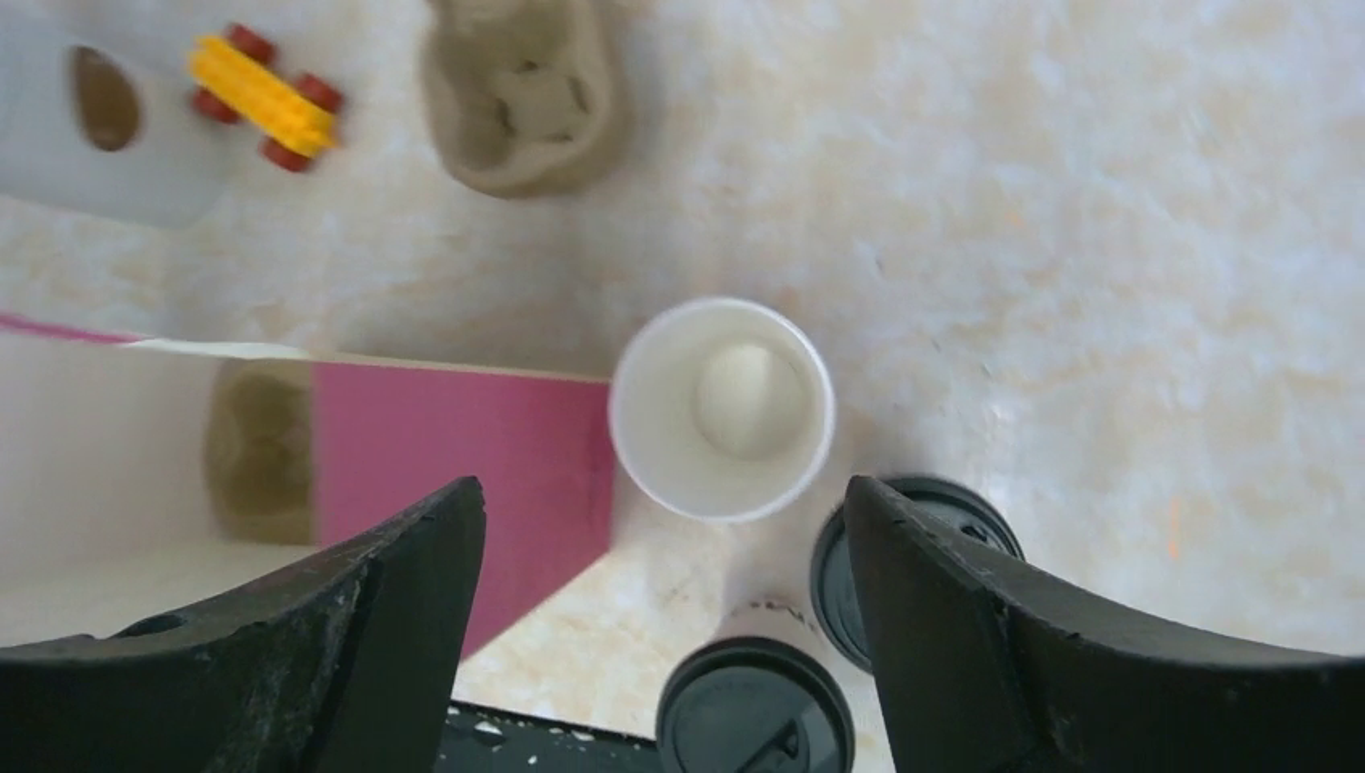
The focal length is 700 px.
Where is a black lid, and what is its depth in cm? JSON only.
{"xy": [755, 715], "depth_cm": 30.3}
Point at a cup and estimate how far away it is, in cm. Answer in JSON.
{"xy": [723, 390], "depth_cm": 42.1}
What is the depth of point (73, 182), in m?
0.408
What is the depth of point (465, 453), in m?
0.260
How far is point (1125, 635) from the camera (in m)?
0.070
